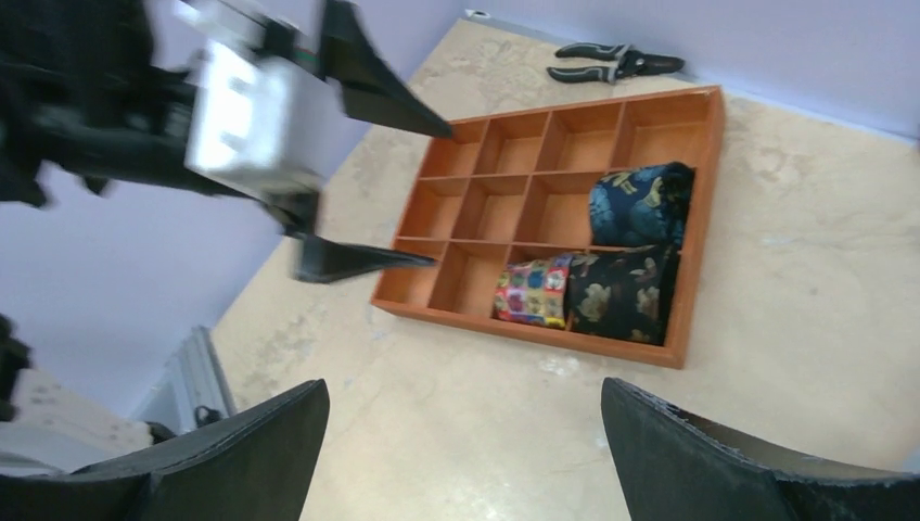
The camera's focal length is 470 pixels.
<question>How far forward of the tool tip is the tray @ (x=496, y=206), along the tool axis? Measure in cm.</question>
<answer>Approx. 39.5 cm.</answer>
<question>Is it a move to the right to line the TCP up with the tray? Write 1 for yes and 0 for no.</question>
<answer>1</answer>
